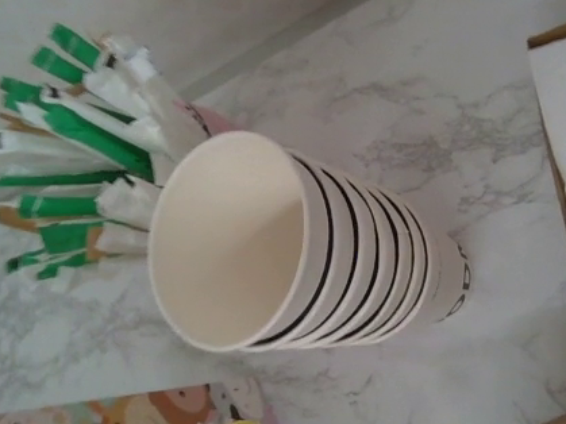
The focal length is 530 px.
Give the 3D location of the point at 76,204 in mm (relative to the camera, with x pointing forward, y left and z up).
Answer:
(292, 107, 3)

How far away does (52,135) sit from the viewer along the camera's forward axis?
34.5 cm

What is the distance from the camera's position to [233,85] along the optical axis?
1.777ft

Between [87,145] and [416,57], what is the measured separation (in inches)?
9.93

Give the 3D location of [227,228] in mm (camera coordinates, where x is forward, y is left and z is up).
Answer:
(255, 25, -8)

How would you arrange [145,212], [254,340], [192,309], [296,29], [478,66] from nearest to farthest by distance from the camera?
[254,340], [192,309], [145,212], [478,66], [296,29]

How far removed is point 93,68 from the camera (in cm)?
29.6

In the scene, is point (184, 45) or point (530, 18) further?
point (184, 45)

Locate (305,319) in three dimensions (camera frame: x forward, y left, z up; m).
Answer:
(0.207, -0.009, -0.042)

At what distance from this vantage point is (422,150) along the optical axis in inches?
15.74

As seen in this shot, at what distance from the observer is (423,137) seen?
1.316 feet

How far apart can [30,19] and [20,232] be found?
352 millimetres

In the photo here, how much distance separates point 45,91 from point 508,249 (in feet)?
0.944

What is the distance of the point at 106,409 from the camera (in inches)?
13.27

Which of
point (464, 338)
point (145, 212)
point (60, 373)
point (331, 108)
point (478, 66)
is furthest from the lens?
point (60, 373)

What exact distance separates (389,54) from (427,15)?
41mm

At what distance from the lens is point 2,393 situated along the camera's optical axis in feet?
2.322

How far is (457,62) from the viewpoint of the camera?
39.5 centimetres

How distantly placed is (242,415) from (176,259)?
21.7cm

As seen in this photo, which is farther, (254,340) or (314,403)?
(314,403)

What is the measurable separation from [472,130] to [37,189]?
290 millimetres

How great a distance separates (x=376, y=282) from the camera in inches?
9.09

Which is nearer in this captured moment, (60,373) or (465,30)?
(465,30)
